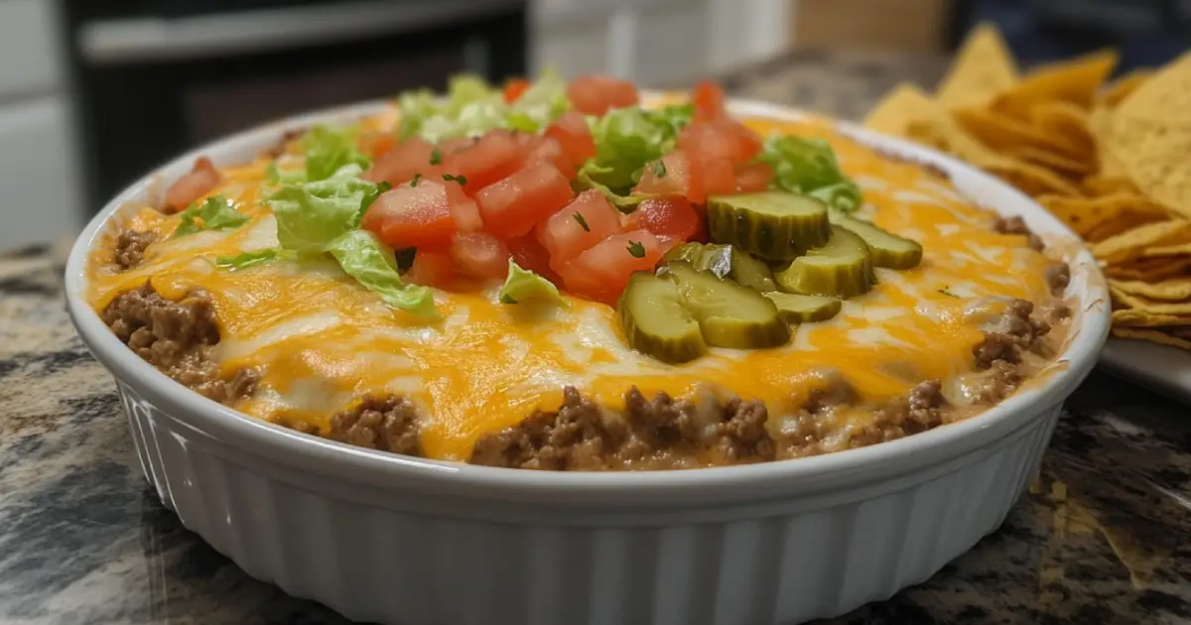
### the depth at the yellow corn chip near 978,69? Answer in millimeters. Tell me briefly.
The z-distance from the camera to the yellow corn chip near 978,69 is 621 millimeters.

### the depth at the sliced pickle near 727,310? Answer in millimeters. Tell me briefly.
The z-distance from the camera to the sliced pickle near 727,310 is 356 millimeters.

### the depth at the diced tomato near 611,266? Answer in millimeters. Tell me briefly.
The z-distance from the camera to the diced tomato near 611,266 is 367 millimeters.

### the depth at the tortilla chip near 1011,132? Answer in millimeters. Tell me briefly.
The z-distance from the camera to the tortilla chip near 1011,132 is 538 millimeters.

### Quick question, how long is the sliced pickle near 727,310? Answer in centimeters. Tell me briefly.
Measured along its longest side, the sliced pickle near 727,310 is about 3.0 centimeters.

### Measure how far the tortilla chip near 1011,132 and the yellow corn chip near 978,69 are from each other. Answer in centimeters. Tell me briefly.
From the tortilla chip near 1011,132 to the yellow corn chip near 978,69 it is 9.0 centimeters.

